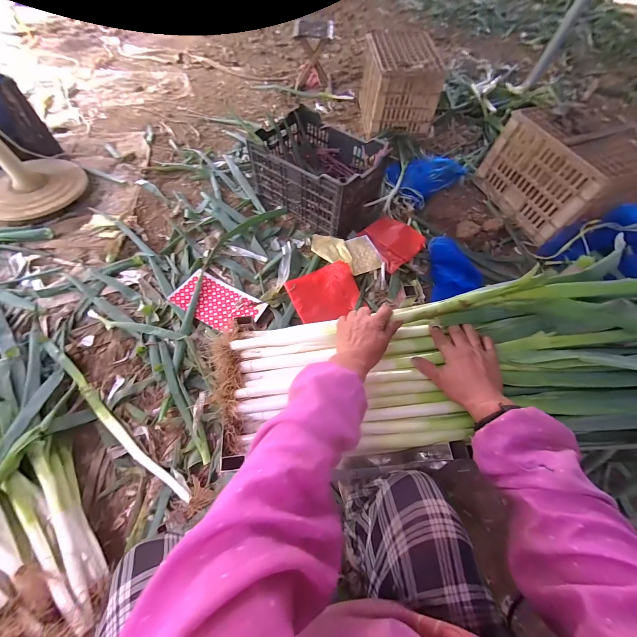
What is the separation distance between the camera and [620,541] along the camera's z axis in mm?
244

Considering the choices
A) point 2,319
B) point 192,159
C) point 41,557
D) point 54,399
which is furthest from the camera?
point 192,159

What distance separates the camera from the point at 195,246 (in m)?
1.06

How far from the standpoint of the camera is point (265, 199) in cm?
119.1

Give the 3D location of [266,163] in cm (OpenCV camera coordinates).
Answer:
(-20.3, -60.2, 104.6)

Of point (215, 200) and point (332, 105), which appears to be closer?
point (215, 200)

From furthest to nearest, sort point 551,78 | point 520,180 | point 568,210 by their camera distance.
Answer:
point 551,78, point 520,180, point 568,210

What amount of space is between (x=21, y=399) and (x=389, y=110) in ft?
5.96

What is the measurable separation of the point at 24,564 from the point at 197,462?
0.33 meters

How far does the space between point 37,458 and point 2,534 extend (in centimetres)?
14.2

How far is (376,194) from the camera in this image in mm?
1190

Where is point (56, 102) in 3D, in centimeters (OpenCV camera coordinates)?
(-146.5, -121.0, 151.2)

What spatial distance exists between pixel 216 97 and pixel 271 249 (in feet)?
4.18

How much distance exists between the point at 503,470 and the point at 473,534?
1.892 ft

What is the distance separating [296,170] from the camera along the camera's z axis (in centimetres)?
98.3

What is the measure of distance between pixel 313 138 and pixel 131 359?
3.685 ft

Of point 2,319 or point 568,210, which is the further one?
point 568,210

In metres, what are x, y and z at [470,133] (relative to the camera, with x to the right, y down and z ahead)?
(0.839, -1.021, 1.491)

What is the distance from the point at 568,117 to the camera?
3.239 ft

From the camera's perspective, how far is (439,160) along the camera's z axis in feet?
4.50

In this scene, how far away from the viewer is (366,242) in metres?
1.06

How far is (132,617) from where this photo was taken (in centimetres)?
17.4

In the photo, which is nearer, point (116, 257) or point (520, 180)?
point (116, 257)
